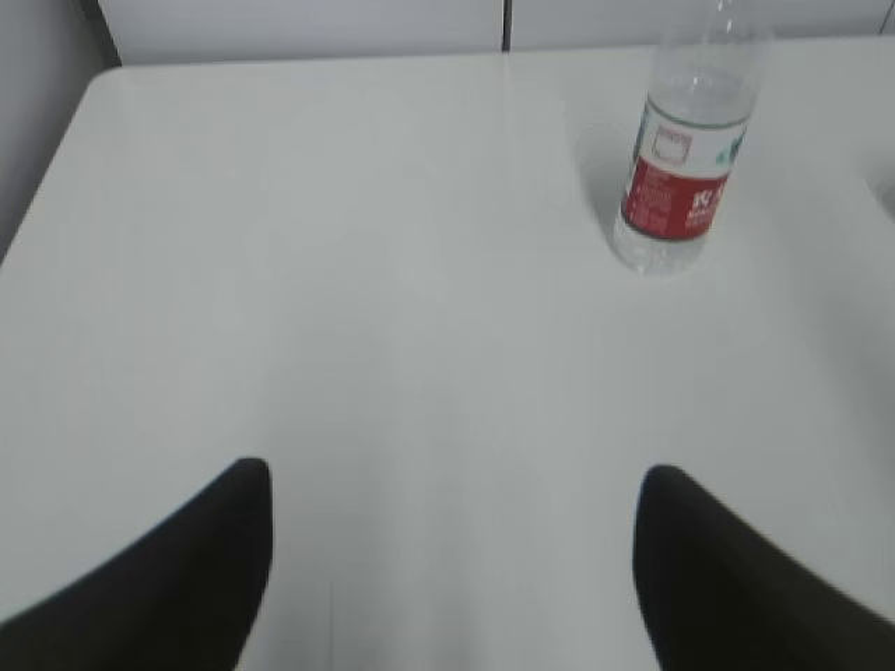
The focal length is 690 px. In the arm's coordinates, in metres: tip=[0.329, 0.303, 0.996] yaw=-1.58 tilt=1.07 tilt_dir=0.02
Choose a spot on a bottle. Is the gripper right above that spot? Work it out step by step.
Bottle: at (684, 167)
Spot straight below the gripper: below the image
Error right in the image ≈ 0.129 m
Error up in the image ≈ 0.281 m
Image right, in the arm's axes = (cos(yaw), sin(yaw)) = (cos(-1.58), sin(-1.58)) = (-0.009, -1.000)
Image up, in the arm's axes = (-sin(yaw), cos(yaw)) = (1.000, -0.009)
Move = error right · image right + error up · image up = 0.129 · (-0.009, -1.000) + 0.281 · (1.000, -0.009) = (0.280, -0.132) m
Goal = tip + move = (0.329, 0.303) + (0.280, -0.132) = (0.609, 0.171) m
Distance to move = √(0.280² + (-0.132)²) = 0.310 m
Lined up (within 0.02 m)? 0.310 ≥ 0.02, so no
